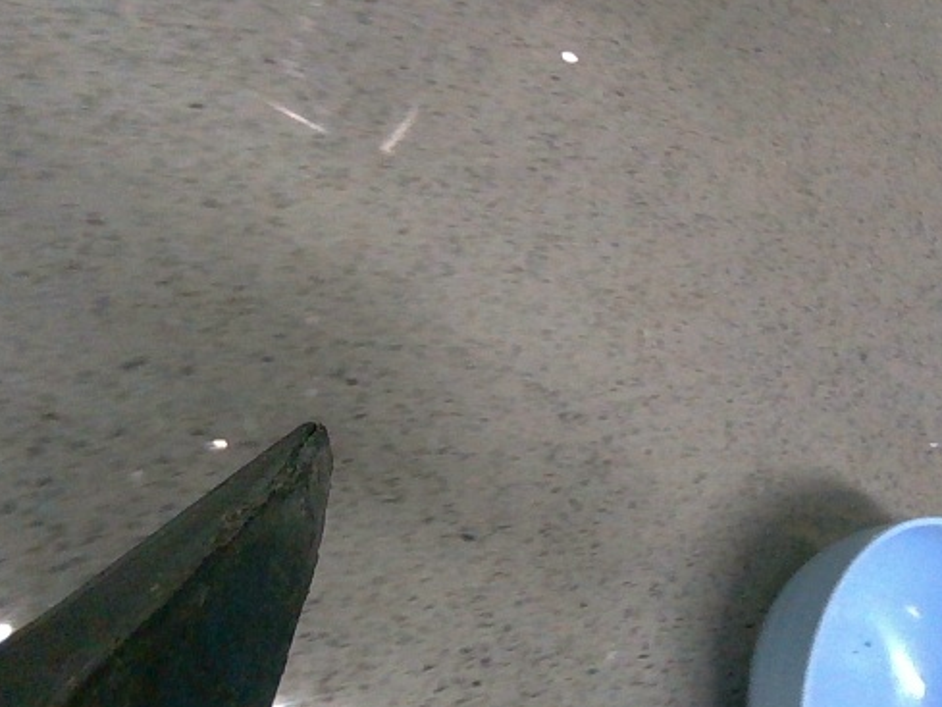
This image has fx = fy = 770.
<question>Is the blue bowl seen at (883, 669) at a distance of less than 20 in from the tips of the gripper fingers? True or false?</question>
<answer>true</answer>
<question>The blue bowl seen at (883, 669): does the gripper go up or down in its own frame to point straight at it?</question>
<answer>down</answer>
